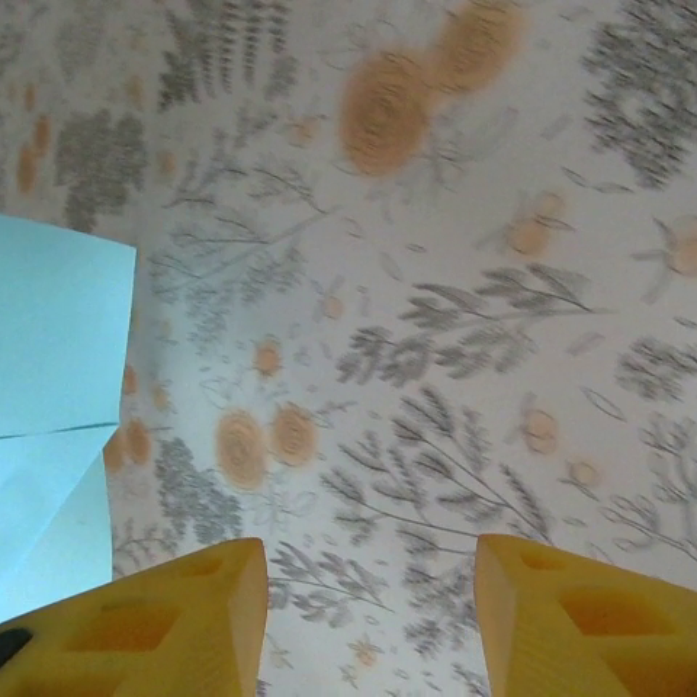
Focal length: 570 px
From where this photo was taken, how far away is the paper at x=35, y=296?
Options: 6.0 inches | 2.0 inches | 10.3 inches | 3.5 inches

10.3 inches

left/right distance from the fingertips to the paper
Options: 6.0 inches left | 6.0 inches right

6.0 inches left

